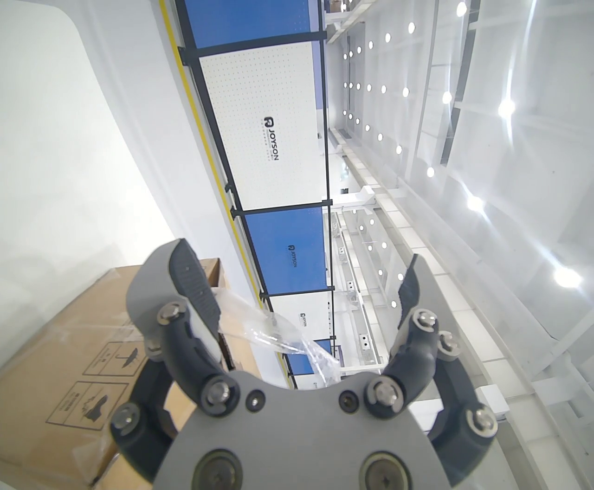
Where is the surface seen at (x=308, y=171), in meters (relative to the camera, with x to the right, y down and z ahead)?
(0.058, -0.765, 2.304)

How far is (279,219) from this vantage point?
2.647 metres

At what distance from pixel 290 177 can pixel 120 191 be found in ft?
6.931

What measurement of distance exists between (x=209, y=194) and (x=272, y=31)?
1381 millimetres

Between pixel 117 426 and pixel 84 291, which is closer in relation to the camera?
pixel 117 426

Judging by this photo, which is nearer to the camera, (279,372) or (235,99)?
(235,99)

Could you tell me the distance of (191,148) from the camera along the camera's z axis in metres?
1.743

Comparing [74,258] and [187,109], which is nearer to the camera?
[74,258]

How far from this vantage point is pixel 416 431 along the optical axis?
0.062 metres

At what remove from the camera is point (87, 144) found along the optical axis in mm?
281

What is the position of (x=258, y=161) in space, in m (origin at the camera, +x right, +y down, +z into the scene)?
(-0.451, -0.845, 2.233)

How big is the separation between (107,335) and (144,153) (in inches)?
54.42

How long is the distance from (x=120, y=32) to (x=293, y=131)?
53.27 inches

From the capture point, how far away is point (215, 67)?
1.745 m

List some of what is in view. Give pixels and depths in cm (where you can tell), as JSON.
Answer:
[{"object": "tape", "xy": [274, 324]}, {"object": "box", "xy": [69, 353], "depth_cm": 17.8}]

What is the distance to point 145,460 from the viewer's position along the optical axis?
0.060 meters

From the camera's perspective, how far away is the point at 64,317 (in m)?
0.221

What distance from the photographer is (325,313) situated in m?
3.717
